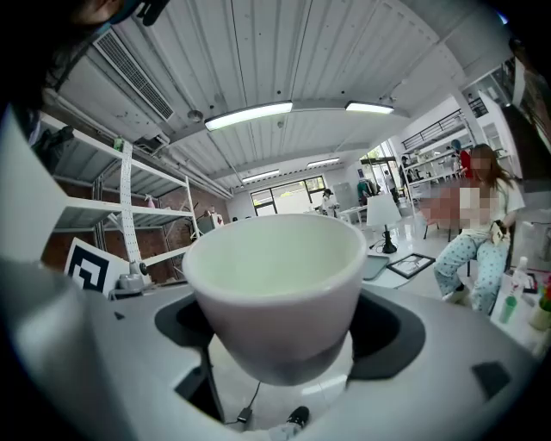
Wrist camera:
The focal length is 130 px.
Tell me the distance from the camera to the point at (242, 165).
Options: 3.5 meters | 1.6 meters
3.5 meters
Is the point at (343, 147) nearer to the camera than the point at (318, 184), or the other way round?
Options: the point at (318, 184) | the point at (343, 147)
the point at (343, 147)
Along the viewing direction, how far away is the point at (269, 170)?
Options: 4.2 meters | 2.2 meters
4.2 meters
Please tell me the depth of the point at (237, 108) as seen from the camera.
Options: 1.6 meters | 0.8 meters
1.6 meters
